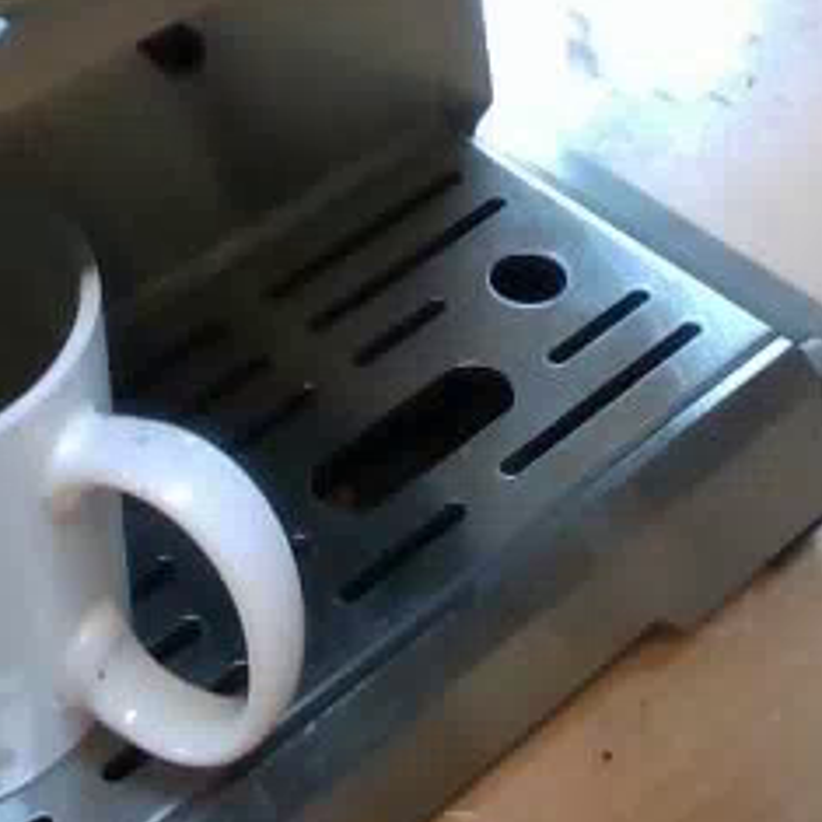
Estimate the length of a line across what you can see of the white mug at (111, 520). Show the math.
Real size ≈ 9.4 cm
Opposite edges: (77, 237), (138, 744)
Apparent size = √((138 − 77)² + (744 − 237)²) = 511 px
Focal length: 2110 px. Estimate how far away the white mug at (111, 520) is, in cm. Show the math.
Distance from the camera = focal length × real size / apparent size = 2110 × 9.4 / 511 = 38.8 cm
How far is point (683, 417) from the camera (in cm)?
47.4
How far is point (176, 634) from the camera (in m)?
0.429
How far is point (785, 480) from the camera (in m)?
0.490
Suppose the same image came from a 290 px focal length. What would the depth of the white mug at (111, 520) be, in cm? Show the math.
Distance from the camera = focal length × real size / apparent size = 290 × 9.4 / 511 = 5.3 cm
